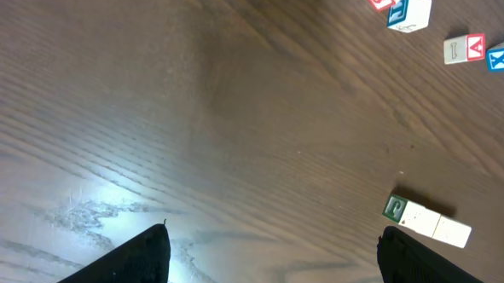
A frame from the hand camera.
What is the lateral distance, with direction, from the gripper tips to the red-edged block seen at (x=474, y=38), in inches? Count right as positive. 9.1
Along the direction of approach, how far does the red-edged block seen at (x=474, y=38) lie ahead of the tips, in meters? 0.268
